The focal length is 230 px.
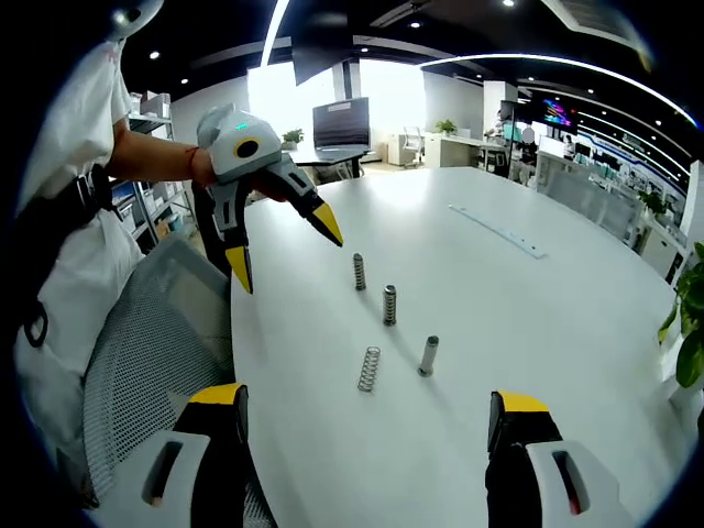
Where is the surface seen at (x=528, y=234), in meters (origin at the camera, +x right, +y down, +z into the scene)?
(0.417, -0.115, 0.471)

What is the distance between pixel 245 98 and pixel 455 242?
4.432m

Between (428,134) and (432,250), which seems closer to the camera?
(432,250)

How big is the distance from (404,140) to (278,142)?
4.803m

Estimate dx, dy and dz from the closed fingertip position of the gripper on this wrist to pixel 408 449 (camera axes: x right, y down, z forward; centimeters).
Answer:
(3.9, 9.4, 4.7)

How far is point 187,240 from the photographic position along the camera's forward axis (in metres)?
0.332

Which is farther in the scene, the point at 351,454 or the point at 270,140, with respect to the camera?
the point at 270,140

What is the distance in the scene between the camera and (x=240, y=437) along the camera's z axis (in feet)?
0.199

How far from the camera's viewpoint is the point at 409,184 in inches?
30.81

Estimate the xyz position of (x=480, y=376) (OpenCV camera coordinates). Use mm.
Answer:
(132, 108, 223)

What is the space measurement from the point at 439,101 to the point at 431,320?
232.08 inches

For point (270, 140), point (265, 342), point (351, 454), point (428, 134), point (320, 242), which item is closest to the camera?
point (351, 454)

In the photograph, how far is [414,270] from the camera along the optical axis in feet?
1.257

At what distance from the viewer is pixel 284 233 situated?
0.527 meters

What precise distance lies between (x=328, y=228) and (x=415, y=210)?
40.9 cm

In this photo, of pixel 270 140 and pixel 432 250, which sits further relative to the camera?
pixel 432 250

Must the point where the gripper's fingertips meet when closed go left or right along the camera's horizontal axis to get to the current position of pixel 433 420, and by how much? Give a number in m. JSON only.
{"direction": "right", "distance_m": 0.066}

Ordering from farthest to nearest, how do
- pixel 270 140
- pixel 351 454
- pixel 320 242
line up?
pixel 320 242 > pixel 270 140 > pixel 351 454

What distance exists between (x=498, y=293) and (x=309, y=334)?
0.951 ft

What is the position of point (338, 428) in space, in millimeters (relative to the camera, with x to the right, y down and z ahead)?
(-24, 144, 194)

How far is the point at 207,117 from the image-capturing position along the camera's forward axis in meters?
0.153

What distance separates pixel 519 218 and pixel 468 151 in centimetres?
403.5

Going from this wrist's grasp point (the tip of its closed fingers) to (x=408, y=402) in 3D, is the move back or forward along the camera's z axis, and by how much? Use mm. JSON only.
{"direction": "forward", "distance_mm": 86}

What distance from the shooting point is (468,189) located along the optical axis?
2.414 ft

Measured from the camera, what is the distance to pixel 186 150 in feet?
0.715

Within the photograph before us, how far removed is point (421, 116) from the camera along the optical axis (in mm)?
4161

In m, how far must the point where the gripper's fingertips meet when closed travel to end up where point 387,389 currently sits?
0.115
